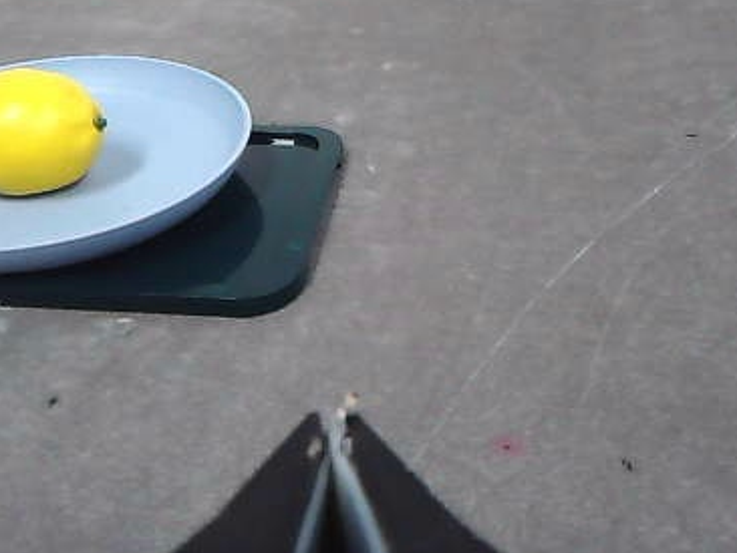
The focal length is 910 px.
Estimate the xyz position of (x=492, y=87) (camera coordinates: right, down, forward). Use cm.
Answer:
(7.4, -11.3, 54.2)

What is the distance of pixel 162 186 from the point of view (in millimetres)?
429

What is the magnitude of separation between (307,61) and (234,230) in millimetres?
221

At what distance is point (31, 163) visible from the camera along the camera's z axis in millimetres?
398

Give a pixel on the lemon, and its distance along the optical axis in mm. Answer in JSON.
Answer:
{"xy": [23, 131], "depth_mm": 391}

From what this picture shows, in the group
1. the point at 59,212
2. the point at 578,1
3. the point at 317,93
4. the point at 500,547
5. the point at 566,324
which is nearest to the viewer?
the point at 500,547

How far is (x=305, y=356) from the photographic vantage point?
0.339 metres

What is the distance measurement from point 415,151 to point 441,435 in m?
0.209

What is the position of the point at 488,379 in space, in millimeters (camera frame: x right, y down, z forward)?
(43, 37, 327)

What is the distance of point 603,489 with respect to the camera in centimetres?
28.4

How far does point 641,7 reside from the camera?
2.148 feet

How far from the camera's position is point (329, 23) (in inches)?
25.50

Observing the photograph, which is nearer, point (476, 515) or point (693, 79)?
point (476, 515)

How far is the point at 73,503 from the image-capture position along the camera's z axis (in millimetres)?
281

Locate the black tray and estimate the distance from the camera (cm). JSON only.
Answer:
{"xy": [256, 234], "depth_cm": 40.2}

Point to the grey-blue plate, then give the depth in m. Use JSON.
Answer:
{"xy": [188, 141], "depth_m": 0.454}

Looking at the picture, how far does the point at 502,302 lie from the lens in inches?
14.39

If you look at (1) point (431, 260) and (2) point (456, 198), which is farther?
(2) point (456, 198)

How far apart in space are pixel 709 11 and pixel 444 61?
0.679 feet

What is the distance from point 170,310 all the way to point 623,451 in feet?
0.591
